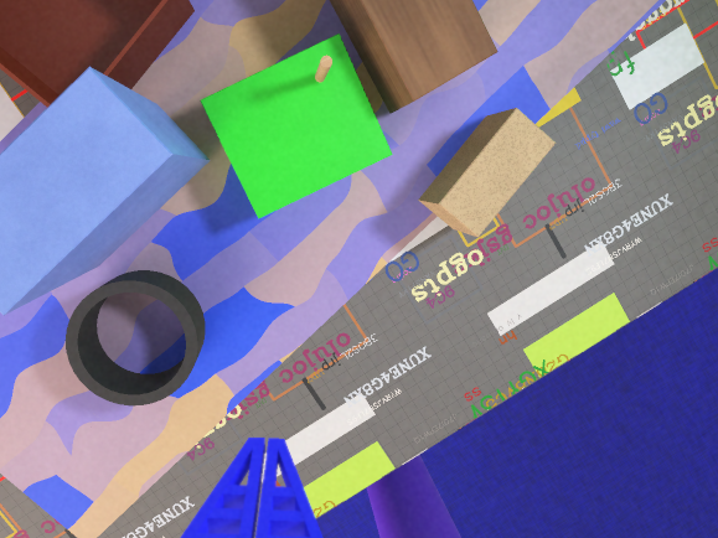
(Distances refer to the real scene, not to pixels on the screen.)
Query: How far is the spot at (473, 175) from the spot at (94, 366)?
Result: Around 30.7 centimetres.
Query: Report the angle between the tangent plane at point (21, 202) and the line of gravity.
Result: Around 90°.
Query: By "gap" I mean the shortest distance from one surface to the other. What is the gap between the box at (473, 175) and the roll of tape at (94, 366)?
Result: Around 19.1 centimetres.
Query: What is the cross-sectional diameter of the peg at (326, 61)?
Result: Around 0.7 centimetres.
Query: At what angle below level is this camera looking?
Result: Around 79°.
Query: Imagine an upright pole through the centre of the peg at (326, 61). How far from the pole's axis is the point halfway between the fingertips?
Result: Around 12.2 centimetres.
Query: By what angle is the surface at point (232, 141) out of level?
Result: Around 0°.
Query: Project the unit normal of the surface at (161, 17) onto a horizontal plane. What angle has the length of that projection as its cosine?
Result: Around 1°.
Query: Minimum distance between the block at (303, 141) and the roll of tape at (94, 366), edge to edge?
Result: Around 8.2 centimetres.
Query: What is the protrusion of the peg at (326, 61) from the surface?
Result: Around 6.0 centimetres.
